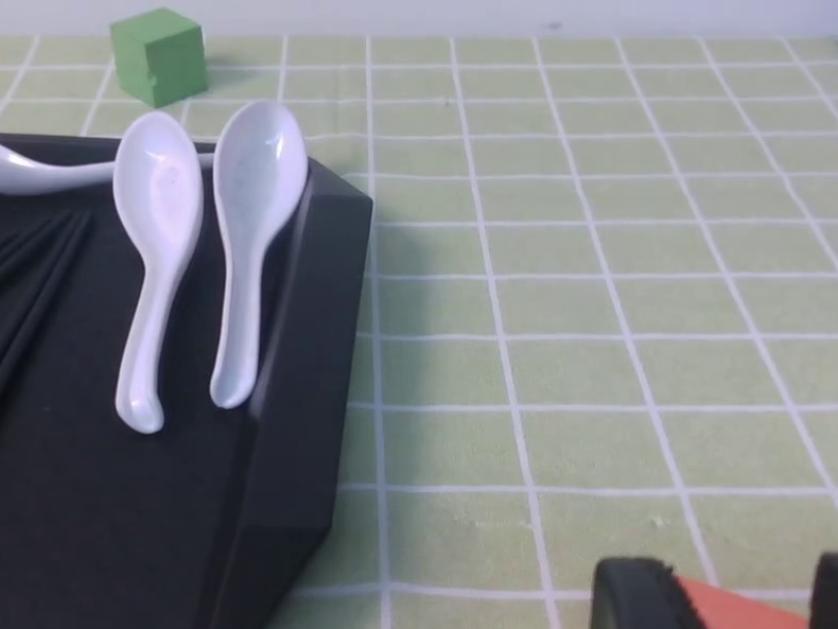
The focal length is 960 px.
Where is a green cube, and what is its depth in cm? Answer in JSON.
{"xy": [161, 55], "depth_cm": 51.1}
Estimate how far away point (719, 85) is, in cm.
53.0
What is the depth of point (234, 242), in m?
0.404
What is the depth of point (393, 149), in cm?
49.1
